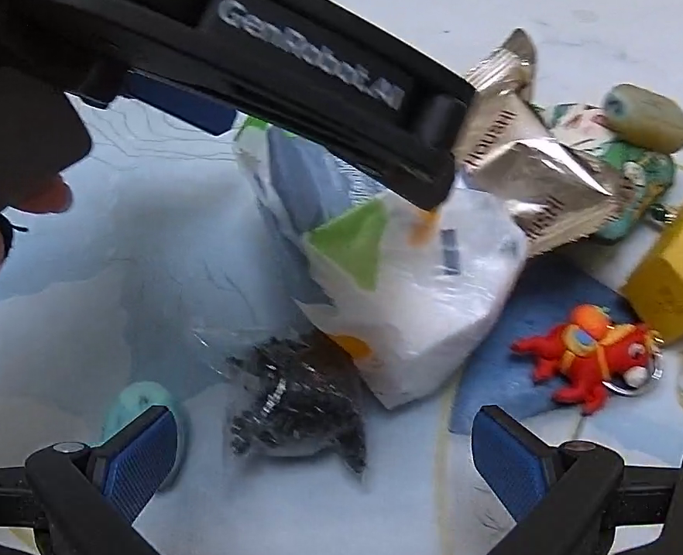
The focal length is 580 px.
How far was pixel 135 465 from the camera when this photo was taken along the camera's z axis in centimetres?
9.9

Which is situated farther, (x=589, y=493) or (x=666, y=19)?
(x=666, y=19)

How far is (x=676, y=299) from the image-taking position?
18.8 cm

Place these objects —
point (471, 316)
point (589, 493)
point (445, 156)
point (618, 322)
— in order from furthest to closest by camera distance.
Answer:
point (618, 322), point (471, 316), point (445, 156), point (589, 493)

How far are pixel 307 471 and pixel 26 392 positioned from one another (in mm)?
126

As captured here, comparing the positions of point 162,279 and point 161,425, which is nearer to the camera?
point 161,425

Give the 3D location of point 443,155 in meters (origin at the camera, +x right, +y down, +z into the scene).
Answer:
(0.018, -0.022, 0.100)

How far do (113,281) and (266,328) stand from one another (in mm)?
78

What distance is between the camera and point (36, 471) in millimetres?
77

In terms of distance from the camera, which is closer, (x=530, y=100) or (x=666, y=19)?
(x=530, y=100)

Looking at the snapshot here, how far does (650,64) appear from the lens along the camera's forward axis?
1.013 ft

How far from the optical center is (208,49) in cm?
8.3

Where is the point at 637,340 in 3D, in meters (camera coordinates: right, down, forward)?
(0.110, 0.023, 0.194)

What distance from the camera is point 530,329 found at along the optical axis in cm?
21.5

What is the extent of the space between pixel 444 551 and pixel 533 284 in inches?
4.39

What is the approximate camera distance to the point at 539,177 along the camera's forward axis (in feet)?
0.636

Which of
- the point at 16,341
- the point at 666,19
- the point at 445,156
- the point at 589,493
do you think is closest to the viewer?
the point at 589,493

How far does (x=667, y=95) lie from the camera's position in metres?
0.291

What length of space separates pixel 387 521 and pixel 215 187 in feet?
0.571

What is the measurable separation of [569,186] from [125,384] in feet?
0.600

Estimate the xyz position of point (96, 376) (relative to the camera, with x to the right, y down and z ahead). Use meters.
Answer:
(-0.100, 0.041, 0.220)

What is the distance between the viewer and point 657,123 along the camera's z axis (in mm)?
208

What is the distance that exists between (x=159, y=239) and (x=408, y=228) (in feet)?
0.434
